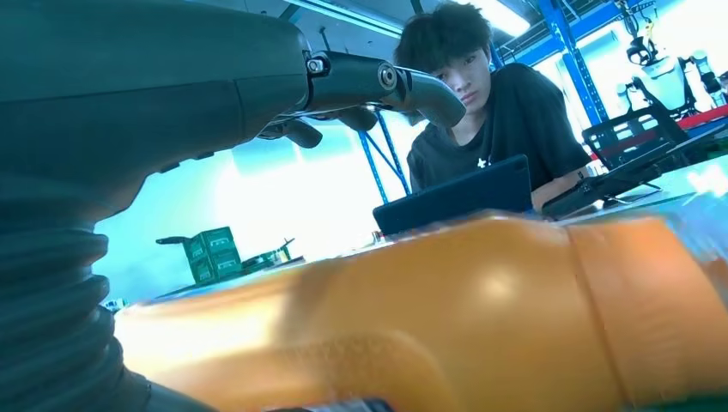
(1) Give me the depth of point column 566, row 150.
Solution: 89.4 centimeters
